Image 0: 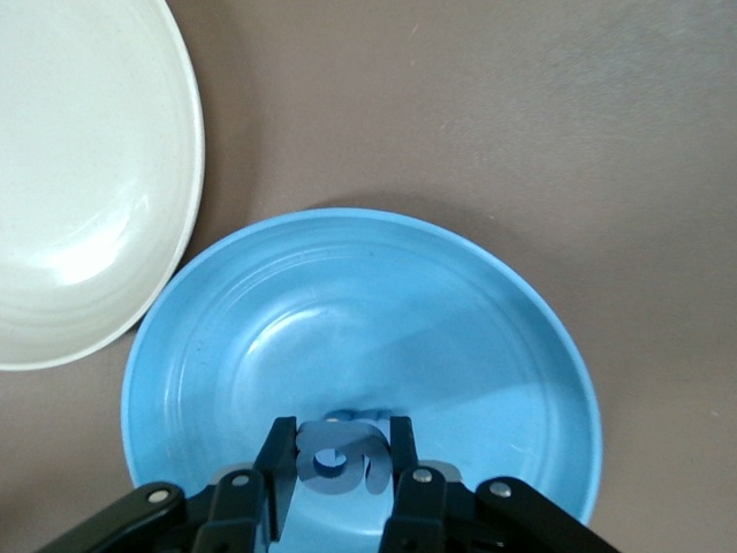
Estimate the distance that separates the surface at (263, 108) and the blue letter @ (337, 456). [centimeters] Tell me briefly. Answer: Estimated: 14.2 cm.
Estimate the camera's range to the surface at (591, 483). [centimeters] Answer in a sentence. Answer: It's about 17.1 cm away.
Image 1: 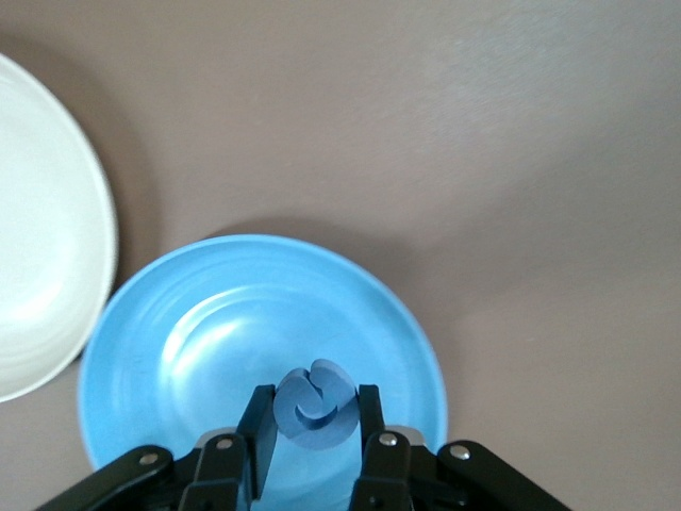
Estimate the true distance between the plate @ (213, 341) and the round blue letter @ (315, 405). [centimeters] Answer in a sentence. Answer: I get 11.8 cm.
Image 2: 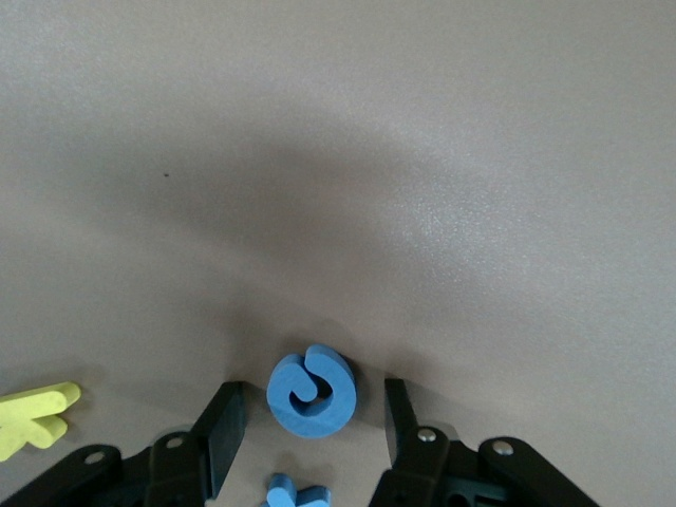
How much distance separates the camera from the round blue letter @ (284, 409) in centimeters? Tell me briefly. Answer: About 14.4 cm.
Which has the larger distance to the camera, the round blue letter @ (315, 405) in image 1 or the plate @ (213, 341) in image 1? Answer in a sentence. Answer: The plate is further away.
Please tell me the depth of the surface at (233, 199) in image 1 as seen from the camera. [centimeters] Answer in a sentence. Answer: The depth is 23.1 cm.
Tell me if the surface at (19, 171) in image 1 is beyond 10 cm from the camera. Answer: yes
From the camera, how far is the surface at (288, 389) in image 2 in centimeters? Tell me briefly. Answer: Somewhere near 14.3 cm.
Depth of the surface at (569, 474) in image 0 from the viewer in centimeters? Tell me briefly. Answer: About 18.1 cm from the camera.
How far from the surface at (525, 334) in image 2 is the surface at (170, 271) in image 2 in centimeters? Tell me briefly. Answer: 13.0 cm or so.
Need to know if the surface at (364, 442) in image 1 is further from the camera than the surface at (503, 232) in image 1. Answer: no
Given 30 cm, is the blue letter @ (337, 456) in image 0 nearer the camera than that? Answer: yes
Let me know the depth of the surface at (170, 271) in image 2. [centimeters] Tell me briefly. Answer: Around 14.4 cm.
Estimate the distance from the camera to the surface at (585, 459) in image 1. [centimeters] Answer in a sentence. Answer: I'd estimate 24.0 cm.
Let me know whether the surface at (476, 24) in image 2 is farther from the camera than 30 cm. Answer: no
